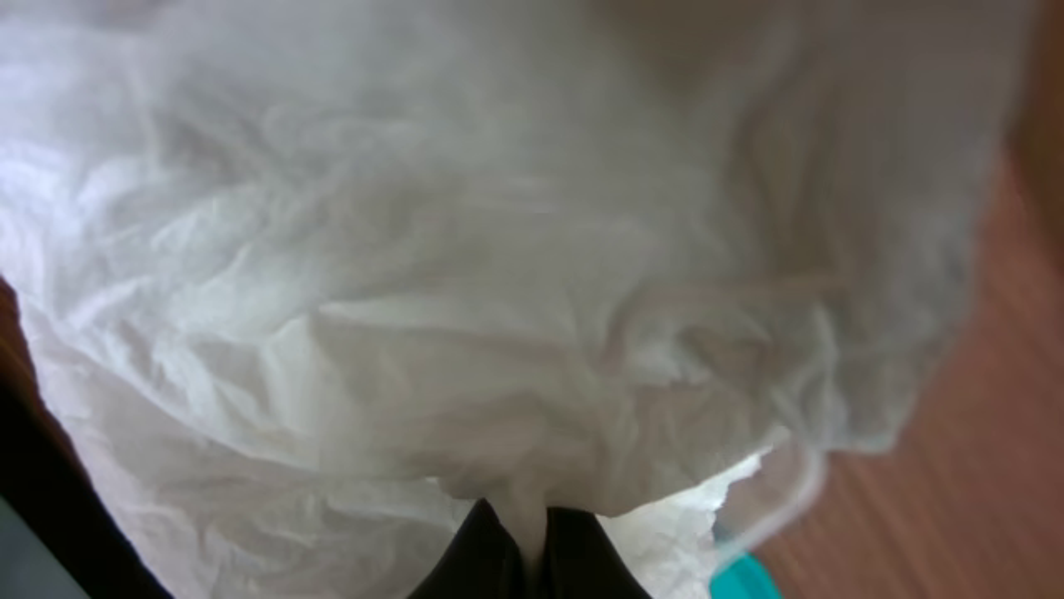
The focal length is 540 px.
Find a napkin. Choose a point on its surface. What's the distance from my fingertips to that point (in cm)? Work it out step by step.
Where the fingertips would meet: at (528, 492), depth: about 9.5 cm
Napkin: at (497, 285), depth: about 24.9 cm
Forward = object depth - fingertip depth = 24.9 - 9.5 = 15.4 cm
Right of the fingertips: about -1.6 cm
Down from the fingertips: about -4.1 cm
Straight-line distance = sqrt(forward^2 + right^2 + down^2) = sqrt(15.4^2 + (-1.6)^2 + (-4.1)^2) = 16.0 cm
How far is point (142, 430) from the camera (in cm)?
22.0
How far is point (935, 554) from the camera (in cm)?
33.6
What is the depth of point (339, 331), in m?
0.228
